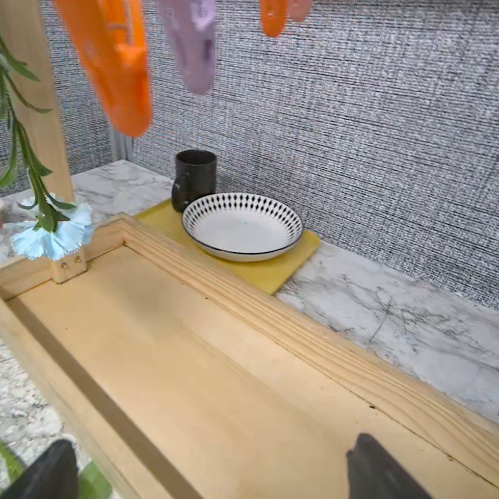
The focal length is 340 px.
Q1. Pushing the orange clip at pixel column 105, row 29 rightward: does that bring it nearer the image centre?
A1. Yes.

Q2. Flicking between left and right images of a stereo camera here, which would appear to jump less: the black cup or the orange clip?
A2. The black cup.

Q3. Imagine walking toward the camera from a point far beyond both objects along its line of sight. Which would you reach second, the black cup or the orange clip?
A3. The orange clip.

